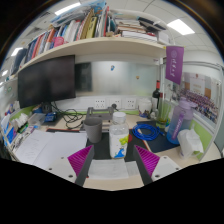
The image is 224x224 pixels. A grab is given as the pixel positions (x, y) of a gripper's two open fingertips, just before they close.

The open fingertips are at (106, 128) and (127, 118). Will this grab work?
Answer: Yes

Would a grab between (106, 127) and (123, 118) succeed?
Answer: Yes

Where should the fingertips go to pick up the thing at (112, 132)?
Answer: [[106, 128], [129, 119]]

